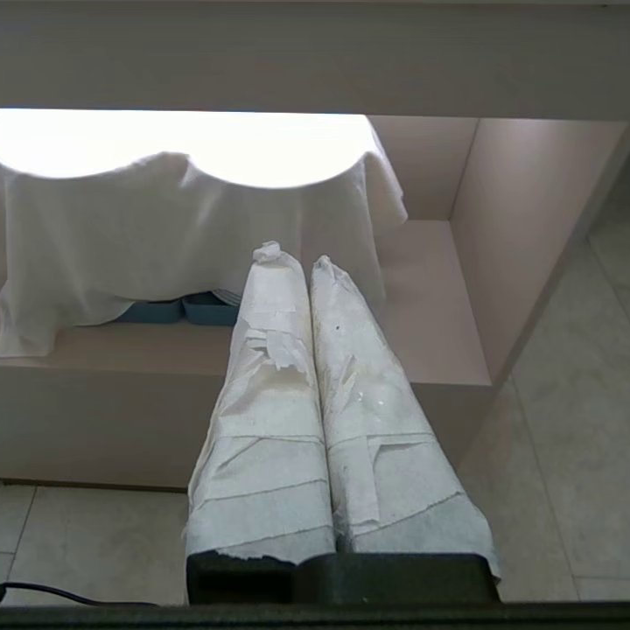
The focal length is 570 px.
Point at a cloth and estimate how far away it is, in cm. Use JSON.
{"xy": [132, 198], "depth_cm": 68.9}
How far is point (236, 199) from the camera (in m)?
0.66
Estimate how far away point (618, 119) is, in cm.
46.5
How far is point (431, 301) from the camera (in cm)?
86.2
